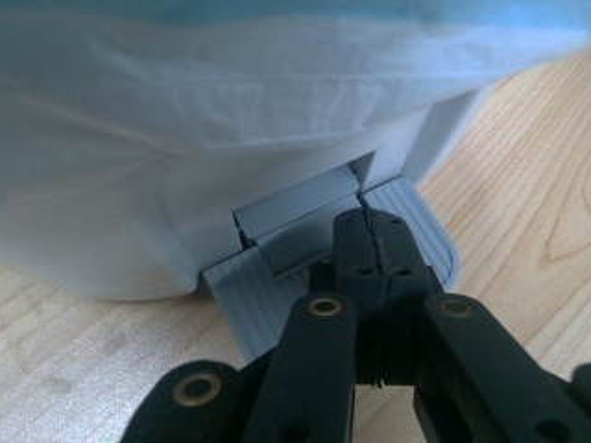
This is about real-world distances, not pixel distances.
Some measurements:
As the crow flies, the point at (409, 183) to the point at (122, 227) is 8cm.
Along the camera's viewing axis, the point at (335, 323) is 6cm out.
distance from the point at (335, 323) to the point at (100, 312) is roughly 8cm
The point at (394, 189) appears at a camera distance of 12cm.
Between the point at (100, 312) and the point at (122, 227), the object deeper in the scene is the point at (100, 312).
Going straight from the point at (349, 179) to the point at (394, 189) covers 2cm.
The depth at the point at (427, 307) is 7cm.
